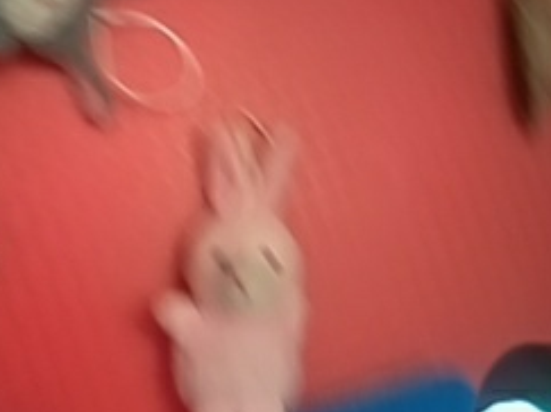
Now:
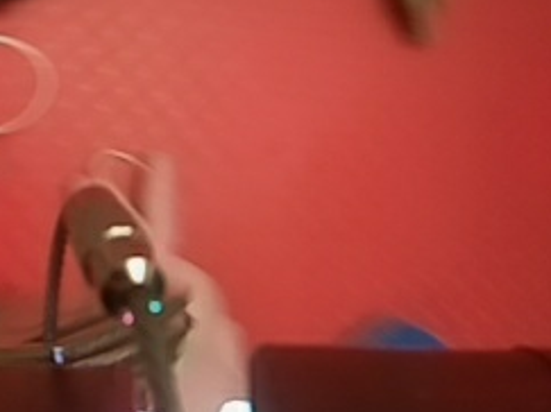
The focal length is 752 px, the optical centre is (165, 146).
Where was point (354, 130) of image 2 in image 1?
[453, 182]
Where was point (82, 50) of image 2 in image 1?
[247, 29]
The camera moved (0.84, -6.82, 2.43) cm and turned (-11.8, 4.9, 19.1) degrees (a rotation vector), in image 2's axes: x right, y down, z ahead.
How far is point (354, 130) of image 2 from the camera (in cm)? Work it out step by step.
Same point in image 1: (453, 182)
Lens distortion: small
With the camera's turn undone = (453, 182) rotated by (11.8, -4.9, -19.1) degrees = (359, -56)
Parallax in y = -56 - 130 = -186 px
Pixels from centre = -56 - 146 = -202 px
Depth = (focal length × move down - pixels from centre × move ahead) / parallax = (752 × (-6.82) - (-202) × 2.43) / (-186) = (-5128.64 - (-490.86)) / (-186) = -4637.78 / (-186) = 24.9 cm
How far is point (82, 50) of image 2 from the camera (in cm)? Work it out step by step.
Same point in image 1: (247, 29)
Lens distortion: small
With the camera's turn undone = (247, 29) rotated by (11.8, -4.9, -19.1) degrees = (115, -145)
Parallax in y = -145 - 50 = -195 px
Pixels from centre = -145 - 146 = -291 px
Depth = (focal length × move down - pixels from centre × move ahead) / parallax = (752 × (-6.82) - (-291) × 2.43) / (-195) = (-5128.64 - (-707.13)) / (-195) = -4421.51 / (-195) = 22.7 cm
